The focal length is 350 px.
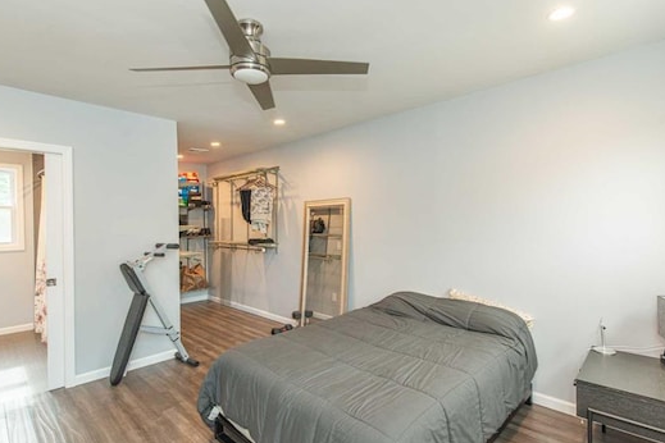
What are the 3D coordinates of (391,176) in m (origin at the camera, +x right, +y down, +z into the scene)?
(0.67, -0.52, 3.98)

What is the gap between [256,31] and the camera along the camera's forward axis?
2.12 metres

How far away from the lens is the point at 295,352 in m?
2.40

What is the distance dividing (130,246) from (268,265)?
2.20m

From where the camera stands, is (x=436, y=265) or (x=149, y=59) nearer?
(x=149, y=59)

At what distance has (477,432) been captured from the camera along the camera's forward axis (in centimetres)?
194

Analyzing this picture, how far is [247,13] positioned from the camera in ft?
6.56

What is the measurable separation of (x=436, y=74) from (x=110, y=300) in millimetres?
3789

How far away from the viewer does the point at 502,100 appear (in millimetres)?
3118

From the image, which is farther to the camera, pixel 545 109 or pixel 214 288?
pixel 214 288

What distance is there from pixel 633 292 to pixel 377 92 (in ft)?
8.43

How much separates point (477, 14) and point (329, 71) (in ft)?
3.09

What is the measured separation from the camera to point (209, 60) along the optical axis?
2.55 metres

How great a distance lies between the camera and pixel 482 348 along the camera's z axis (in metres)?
2.45

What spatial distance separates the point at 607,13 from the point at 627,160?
1.04m

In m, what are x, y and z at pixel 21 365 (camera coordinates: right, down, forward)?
(-3.37, 1.56, 3.69)

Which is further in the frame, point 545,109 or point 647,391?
point 545,109

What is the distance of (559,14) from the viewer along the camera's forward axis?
2.06 meters

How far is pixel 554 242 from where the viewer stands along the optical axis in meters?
2.83

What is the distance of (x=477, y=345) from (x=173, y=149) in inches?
146

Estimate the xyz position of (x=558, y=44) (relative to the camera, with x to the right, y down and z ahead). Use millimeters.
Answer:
(1546, -1214, 2407)

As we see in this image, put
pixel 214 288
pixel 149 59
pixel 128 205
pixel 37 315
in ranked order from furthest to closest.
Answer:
pixel 214 288, pixel 37 315, pixel 128 205, pixel 149 59

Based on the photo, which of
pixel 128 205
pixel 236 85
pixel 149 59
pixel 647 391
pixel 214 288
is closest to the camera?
pixel 647 391
